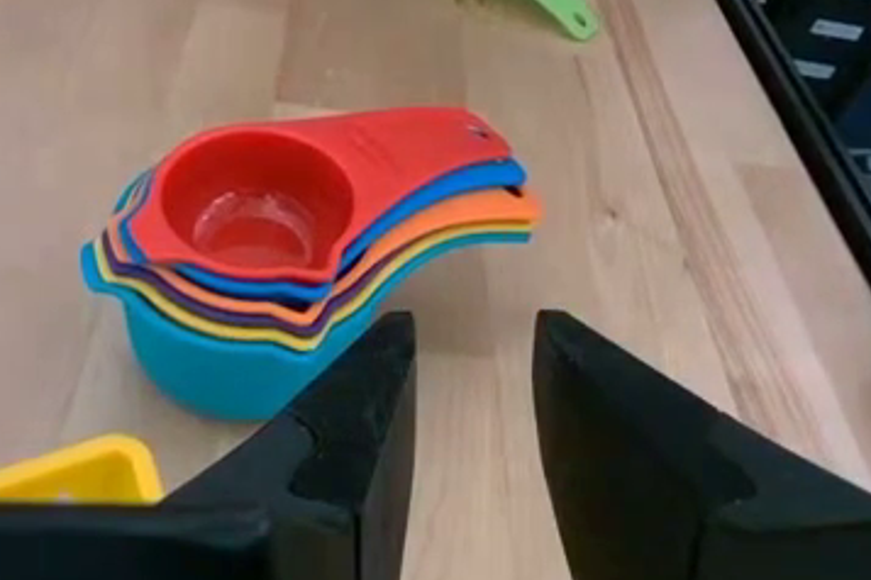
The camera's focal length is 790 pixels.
**If this photo were rotated 90 degrees counterclockwise, would the red measuring cup end up nearer the top or bottom?**
Bottom

**If the red measuring cup were moved to the opposite side of the gripper, would it then be to the left of the gripper from the camera's view?**
No

